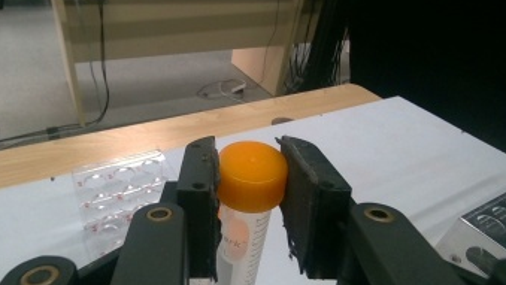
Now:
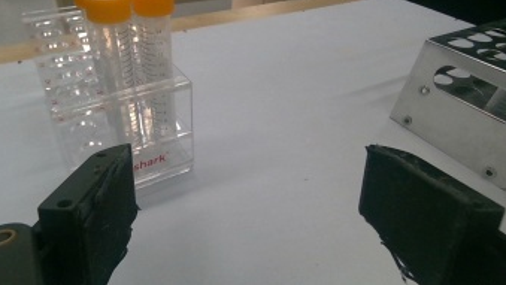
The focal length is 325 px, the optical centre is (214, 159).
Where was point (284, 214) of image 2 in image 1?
out of view
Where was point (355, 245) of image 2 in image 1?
out of view
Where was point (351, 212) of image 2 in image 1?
out of view
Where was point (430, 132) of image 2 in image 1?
out of view
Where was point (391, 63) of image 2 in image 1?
[411, 191]
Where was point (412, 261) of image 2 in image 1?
on the gripper
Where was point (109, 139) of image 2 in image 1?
out of view
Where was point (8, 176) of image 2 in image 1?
out of view
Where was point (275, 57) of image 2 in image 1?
hidden
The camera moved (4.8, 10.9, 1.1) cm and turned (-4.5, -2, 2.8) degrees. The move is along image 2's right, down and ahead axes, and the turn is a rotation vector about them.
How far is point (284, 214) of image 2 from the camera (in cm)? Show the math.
In image 1: out of view, so can't triangulate
Depth by eye ~ 21.2 cm
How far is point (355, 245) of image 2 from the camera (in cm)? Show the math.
In image 1: out of view, so can't triangulate
Depth by eye ~ 19.6 cm
